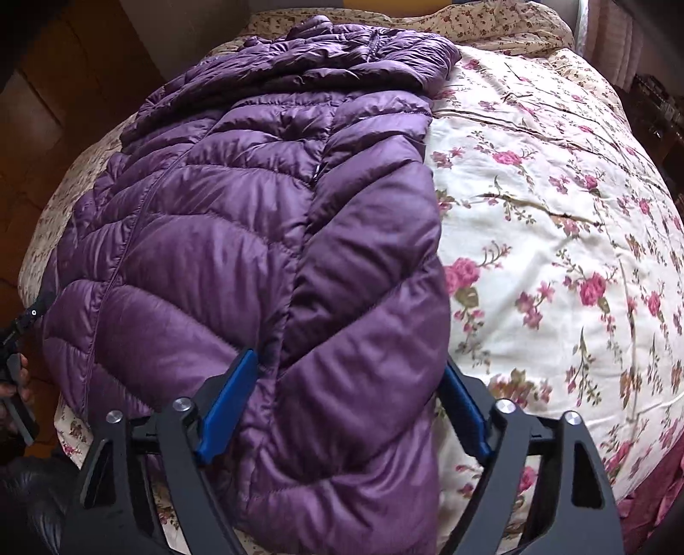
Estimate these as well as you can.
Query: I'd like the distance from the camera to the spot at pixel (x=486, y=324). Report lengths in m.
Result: 0.115 metres
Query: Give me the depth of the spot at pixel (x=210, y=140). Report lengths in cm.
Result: 19.0 centimetres
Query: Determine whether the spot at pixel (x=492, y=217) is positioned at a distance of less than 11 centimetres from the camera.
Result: no
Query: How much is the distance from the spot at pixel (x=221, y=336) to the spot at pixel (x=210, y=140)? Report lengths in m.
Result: 0.180 metres
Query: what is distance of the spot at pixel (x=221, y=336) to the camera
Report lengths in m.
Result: 0.124 metres
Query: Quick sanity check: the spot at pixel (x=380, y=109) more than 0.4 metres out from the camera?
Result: no
